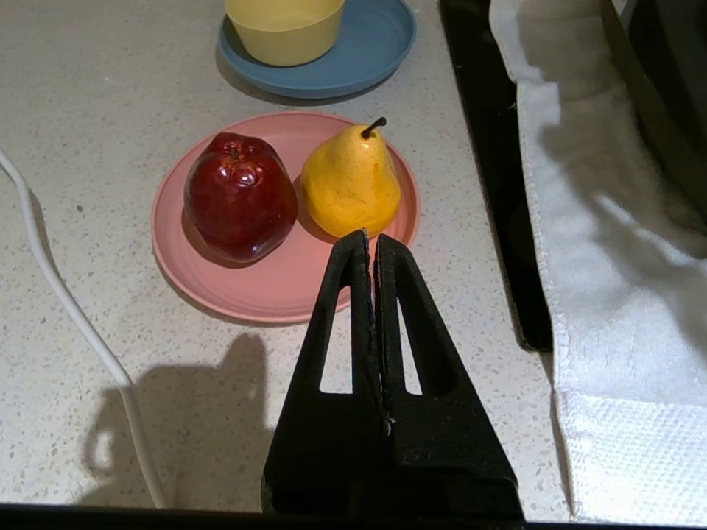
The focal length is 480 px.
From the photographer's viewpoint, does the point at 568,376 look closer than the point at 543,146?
Yes

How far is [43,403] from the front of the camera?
0.894 feet

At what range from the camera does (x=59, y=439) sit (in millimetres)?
262

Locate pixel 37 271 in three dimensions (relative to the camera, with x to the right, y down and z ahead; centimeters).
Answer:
(-22.5, 0.4, 32.2)

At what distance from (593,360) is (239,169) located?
0.243 m

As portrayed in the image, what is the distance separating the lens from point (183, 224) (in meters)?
0.337

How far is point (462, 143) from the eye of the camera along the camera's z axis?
42.4cm

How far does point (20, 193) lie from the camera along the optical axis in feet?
1.171

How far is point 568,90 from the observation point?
446mm

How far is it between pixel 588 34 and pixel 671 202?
0.213 m

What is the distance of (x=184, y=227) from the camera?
33.5 cm

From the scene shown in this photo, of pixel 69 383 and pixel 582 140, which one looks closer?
pixel 69 383

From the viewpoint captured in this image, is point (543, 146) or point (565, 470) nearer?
point (565, 470)

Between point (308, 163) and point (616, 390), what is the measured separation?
0.782ft

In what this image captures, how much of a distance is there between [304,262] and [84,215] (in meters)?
0.177

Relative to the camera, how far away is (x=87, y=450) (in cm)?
26.0

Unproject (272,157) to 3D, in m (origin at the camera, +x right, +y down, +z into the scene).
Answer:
(-0.050, -0.065, 0.289)

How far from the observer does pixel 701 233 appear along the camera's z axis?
36.1 cm

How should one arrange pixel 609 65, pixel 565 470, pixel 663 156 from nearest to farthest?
1. pixel 565 470
2. pixel 663 156
3. pixel 609 65

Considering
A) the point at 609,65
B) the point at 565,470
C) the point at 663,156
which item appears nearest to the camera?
the point at 565,470

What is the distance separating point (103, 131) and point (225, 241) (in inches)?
8.20

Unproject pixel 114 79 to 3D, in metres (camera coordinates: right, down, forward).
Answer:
(-0.231, -0.179, 0.444)
